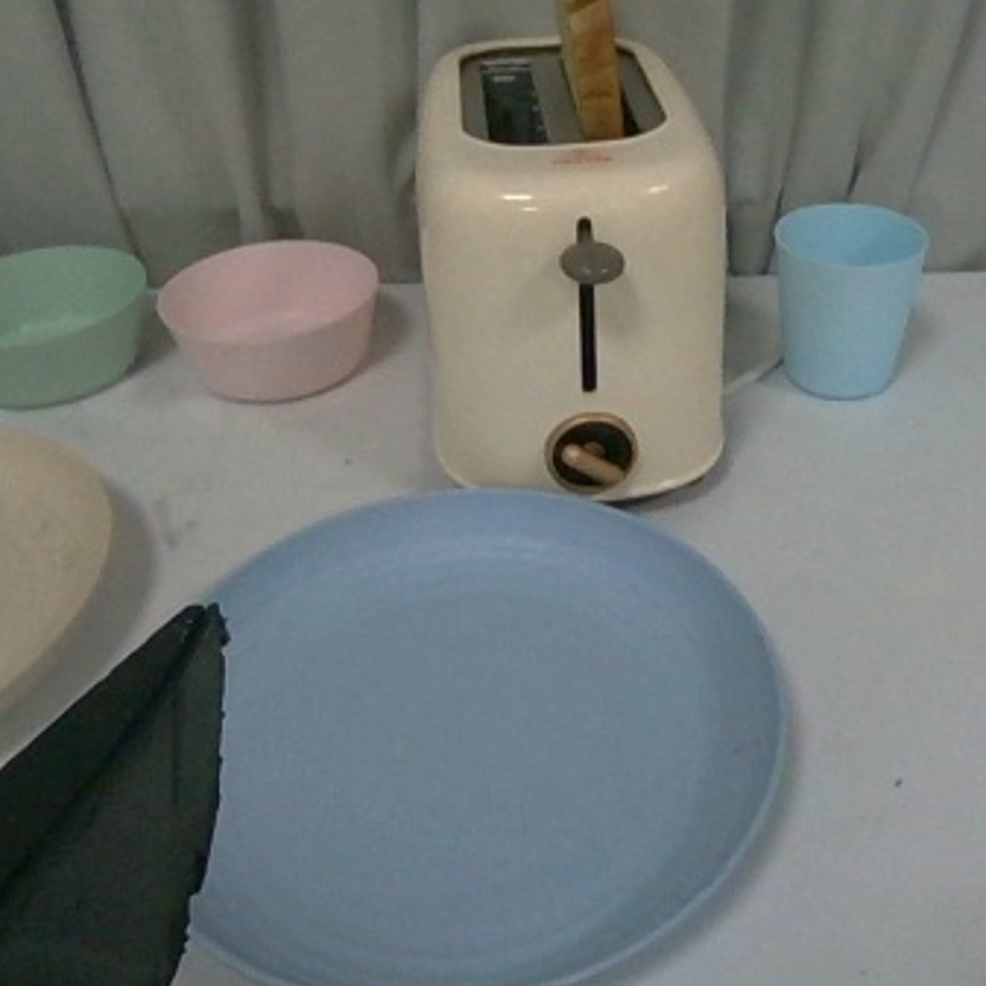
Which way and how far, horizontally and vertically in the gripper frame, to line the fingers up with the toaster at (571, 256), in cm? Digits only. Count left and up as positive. 0.4, -12.2
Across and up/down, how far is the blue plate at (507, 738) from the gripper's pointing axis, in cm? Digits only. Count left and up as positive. 2.6, -25.5
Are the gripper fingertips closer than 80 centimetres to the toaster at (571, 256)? Yes
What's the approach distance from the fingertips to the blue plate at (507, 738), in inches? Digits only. 8.3
